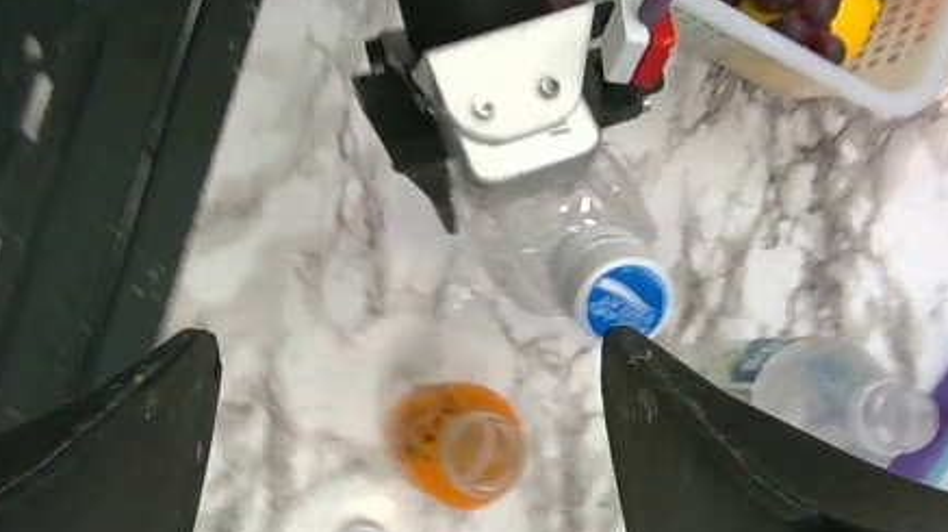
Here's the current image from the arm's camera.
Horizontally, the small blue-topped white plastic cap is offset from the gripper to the right.
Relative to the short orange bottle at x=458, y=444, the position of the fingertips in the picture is higher.
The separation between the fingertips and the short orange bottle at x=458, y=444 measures 25.6 cm.
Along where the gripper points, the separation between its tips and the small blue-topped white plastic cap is 6.3 cm.
